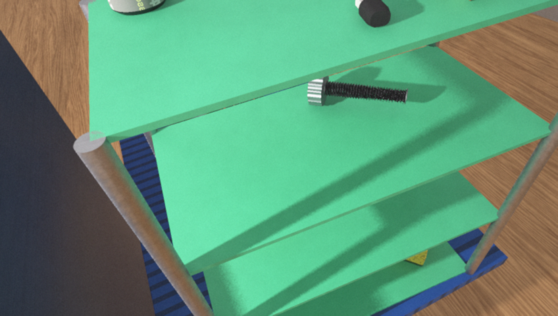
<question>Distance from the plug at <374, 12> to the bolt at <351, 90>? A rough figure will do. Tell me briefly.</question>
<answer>I get 0.20 m.</answer>
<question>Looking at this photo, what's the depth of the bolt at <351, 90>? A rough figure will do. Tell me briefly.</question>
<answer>I'd estimate 0.45 m.</answer>
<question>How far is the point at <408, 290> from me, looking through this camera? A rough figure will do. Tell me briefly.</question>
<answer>Around 0.65 m.</answer>
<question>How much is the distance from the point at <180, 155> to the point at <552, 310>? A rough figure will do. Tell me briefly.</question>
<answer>I get 1.54 m.</answer>
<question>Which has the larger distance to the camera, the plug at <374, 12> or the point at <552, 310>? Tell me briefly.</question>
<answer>The point at <552, 310> is farther.</answer>
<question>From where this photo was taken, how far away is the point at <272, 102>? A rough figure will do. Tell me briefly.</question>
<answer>Looks like 0.50 m.</answer>
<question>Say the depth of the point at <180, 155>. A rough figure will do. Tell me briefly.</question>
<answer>Close to 0.44 m.</answer>
